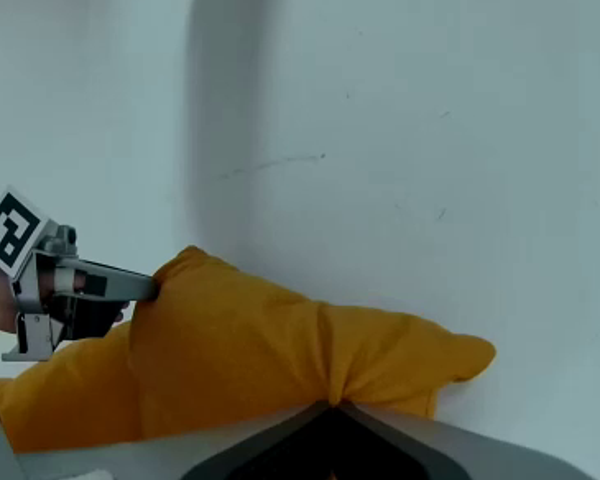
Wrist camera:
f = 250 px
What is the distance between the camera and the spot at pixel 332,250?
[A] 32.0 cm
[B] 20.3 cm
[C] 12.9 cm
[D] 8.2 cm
[B]
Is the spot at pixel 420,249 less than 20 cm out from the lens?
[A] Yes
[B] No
[A]
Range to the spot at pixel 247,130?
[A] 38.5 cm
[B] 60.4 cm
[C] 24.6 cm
[C]
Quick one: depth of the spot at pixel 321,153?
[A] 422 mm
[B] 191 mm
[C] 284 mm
[B]
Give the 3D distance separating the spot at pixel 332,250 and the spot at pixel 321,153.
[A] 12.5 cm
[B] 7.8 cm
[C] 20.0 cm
[B]
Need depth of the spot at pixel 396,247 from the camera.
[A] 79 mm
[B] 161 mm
[B]
